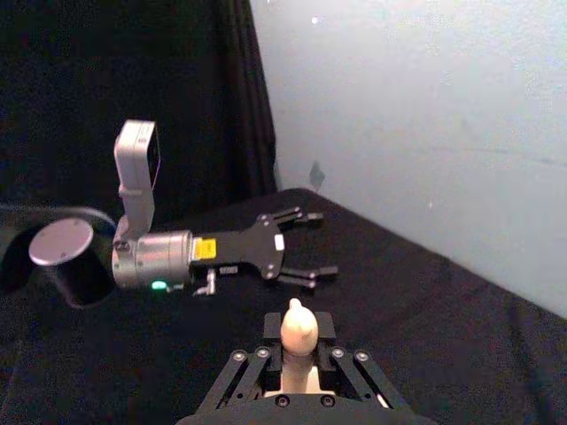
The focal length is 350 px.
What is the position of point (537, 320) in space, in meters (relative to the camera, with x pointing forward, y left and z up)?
(0.395, -0.292, -0.123)

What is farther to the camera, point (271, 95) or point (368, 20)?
point (271, 95)

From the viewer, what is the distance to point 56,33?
72.4cm

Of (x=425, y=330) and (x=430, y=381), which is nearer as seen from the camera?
(x=430, y=381)

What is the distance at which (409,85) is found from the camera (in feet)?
1.662

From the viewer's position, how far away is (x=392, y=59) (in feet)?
1.713

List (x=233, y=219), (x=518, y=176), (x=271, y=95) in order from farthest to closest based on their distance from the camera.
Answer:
1. (x=271, y=95)
2. (x=233, y=219)
3. (x=518, y=176)

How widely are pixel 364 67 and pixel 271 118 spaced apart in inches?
15.86

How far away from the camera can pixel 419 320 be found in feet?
1.381

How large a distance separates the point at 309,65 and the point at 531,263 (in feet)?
1.738

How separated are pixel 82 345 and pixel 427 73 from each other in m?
0.579

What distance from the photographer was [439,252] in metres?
0.548

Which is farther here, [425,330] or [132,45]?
[132,45]

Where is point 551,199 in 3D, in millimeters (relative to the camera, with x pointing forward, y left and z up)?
(379, -296, 14)

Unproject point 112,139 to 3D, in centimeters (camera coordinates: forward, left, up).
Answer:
(83.8, 40.7, 17.7)

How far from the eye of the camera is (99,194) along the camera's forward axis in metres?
0.862

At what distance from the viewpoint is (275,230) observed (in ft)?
1.248

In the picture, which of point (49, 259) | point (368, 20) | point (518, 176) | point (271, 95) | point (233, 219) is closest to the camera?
point (49, 259)

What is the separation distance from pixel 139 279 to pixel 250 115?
2.198 feet

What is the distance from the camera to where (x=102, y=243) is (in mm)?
349

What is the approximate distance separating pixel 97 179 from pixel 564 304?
919mm

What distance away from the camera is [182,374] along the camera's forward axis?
386mm

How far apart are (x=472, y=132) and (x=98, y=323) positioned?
1.832 ft
